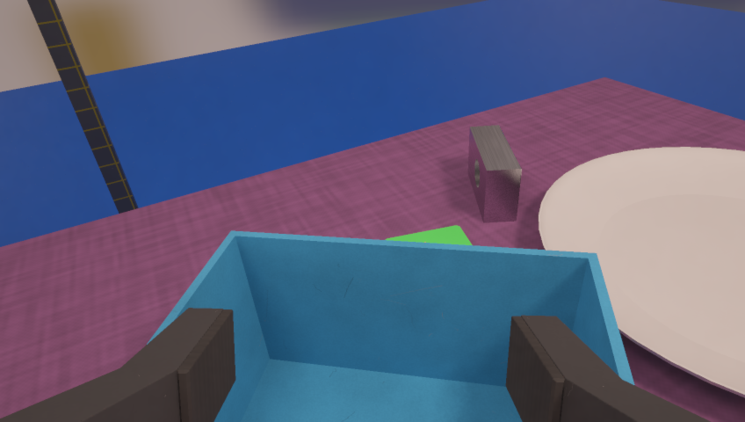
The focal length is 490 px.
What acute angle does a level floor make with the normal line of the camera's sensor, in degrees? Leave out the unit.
33
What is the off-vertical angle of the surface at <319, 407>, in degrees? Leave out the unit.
90
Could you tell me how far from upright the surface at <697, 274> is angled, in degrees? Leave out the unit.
90
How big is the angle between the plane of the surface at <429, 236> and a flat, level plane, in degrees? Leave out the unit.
0
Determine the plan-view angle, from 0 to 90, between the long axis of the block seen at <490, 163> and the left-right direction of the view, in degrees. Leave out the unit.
89
